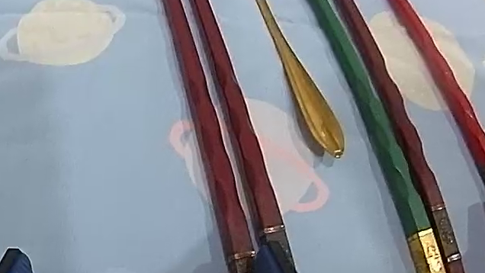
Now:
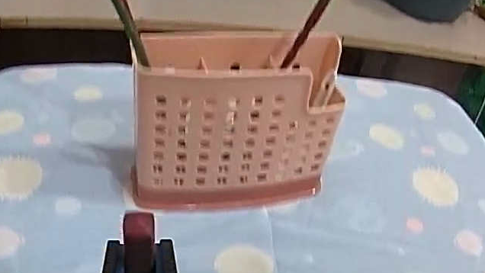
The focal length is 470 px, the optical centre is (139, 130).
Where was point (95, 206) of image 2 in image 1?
out of view
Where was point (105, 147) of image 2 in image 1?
out of view
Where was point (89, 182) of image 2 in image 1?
out of view
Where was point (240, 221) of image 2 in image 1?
out of view
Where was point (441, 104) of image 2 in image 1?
out of view
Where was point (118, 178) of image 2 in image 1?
out of view
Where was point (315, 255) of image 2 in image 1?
out of view
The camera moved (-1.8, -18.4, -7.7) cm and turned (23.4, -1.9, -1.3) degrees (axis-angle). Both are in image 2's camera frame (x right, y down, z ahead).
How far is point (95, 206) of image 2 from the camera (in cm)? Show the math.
Match in image 1: out of view, so can't triangulate
Depth ≈ 42.7 cm
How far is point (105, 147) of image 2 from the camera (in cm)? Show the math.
Match in image 1: out of view, so can't triangulate
Depth ≈ 49.2 cm
